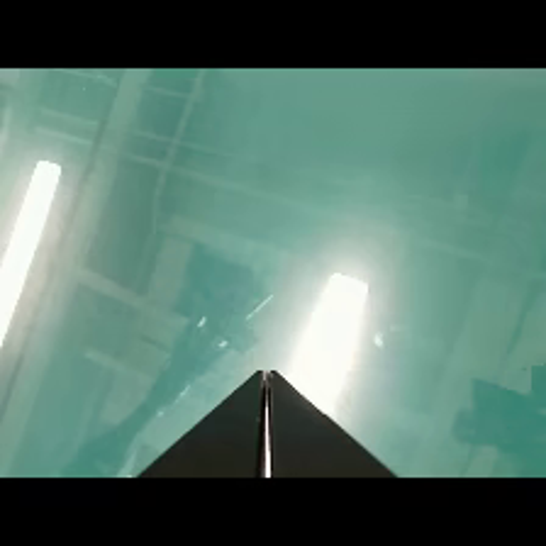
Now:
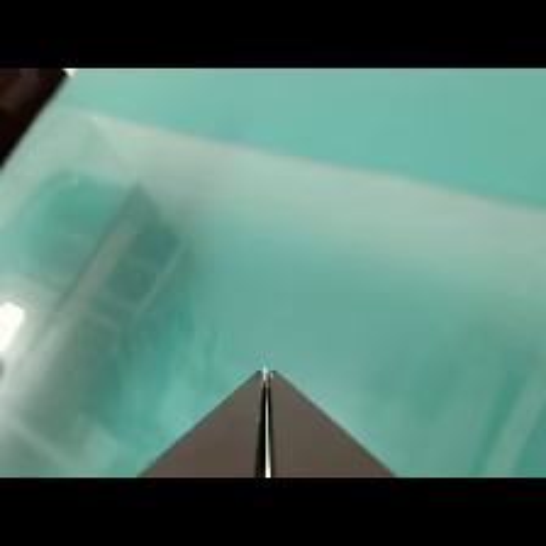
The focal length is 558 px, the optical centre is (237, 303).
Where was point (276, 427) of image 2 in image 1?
on the gripper
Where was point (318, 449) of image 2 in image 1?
on the gripper
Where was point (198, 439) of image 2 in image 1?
on the gripper
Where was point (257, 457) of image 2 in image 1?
on the gripper
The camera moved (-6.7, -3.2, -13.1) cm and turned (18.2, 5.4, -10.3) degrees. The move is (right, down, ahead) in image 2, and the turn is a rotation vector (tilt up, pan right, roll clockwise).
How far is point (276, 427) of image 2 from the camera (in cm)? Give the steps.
In image 1: it moves with the camera, so can't triangulate
Estimated depth ≈ 12.9 cm
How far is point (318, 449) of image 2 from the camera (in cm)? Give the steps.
In image 1: it moves with the camera, so can't triangulate
Estimated depth ≈ 11.7 cm
